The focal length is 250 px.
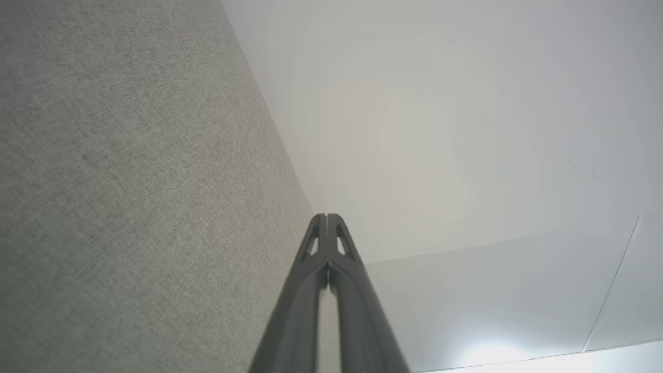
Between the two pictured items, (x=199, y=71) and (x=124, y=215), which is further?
(x=199, y=71)

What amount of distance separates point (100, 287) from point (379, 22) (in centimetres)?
47.4

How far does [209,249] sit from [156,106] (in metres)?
0.113

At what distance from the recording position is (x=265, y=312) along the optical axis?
0.250 meters

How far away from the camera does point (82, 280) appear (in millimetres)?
119

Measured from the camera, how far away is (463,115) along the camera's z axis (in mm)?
458

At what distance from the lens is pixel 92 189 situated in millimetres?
130

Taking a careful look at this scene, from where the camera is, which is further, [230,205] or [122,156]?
[230,205]

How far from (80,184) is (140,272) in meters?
0.058

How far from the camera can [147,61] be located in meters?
0.180

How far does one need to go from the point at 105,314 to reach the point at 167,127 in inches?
5.04

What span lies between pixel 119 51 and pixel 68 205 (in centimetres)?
10.9

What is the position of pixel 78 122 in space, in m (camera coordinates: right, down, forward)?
(-0.136, -0.041, 0.129)

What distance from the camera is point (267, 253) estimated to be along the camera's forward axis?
277 mm

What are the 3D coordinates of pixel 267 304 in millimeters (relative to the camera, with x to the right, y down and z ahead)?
(-66, 109, 256)

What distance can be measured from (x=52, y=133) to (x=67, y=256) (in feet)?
0.199

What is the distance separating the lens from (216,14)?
0.310 m

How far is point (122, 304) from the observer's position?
0.134 metres

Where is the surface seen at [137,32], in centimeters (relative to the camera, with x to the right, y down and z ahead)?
(-14.3, -12.2, 17.7)

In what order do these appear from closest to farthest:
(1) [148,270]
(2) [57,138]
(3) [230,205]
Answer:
(2) [57,138]
(1) [148,270]
(3) [230,205]

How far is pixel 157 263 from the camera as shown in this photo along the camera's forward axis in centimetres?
15.7

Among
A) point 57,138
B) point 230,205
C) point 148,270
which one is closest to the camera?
point 57,138

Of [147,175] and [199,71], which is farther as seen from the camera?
[199,71]
